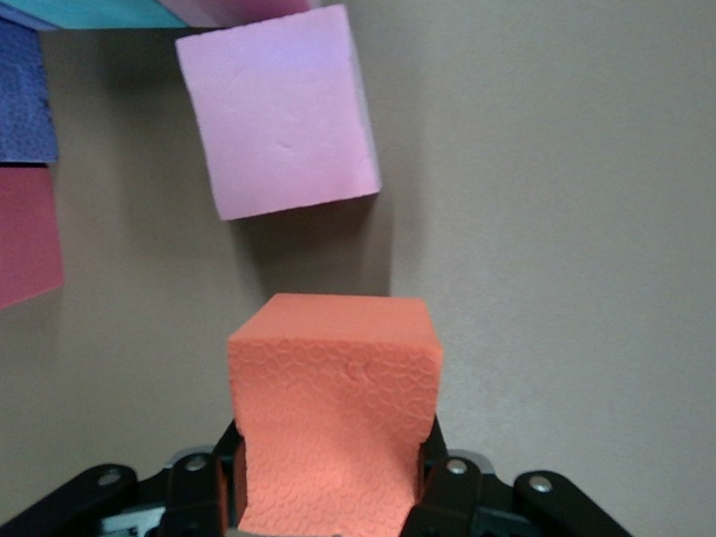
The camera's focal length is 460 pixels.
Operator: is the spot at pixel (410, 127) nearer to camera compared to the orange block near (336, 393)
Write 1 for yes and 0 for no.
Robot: 0
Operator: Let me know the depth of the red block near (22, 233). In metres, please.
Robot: About 0.208 metres.
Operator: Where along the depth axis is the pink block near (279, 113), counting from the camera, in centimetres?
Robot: About 15.6 centimetres.
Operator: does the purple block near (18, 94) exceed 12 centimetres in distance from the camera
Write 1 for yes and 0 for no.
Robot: 1
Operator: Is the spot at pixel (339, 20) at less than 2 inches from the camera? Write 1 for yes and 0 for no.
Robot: 0
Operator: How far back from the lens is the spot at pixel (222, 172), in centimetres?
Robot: About 16.1 centimetres.
